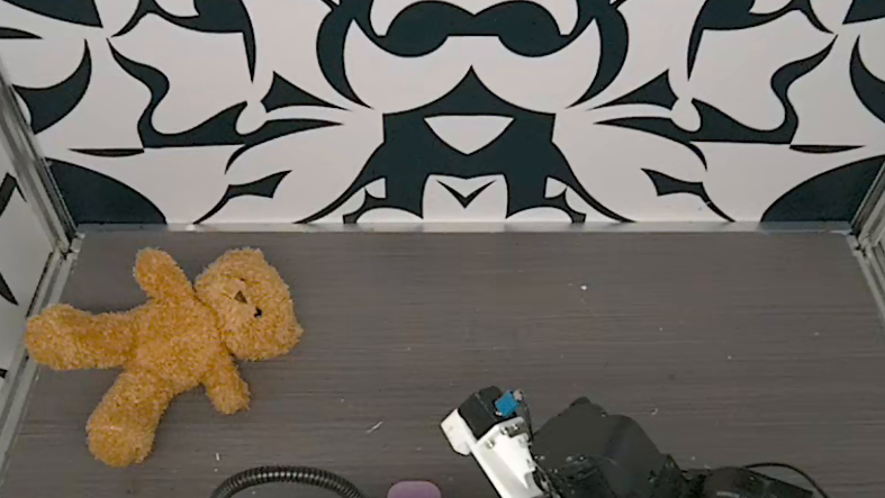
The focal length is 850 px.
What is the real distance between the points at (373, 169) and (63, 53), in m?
0.422
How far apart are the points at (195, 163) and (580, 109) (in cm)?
53.8
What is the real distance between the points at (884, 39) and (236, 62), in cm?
80.7
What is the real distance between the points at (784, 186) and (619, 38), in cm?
35.6
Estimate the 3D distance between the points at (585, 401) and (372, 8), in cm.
66.0
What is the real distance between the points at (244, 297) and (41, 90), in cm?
39.0
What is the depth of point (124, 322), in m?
1.001
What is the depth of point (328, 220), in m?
1.280
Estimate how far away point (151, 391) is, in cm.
99.1
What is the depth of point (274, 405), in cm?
105.9
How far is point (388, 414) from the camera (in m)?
1.044
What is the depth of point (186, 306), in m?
1.031
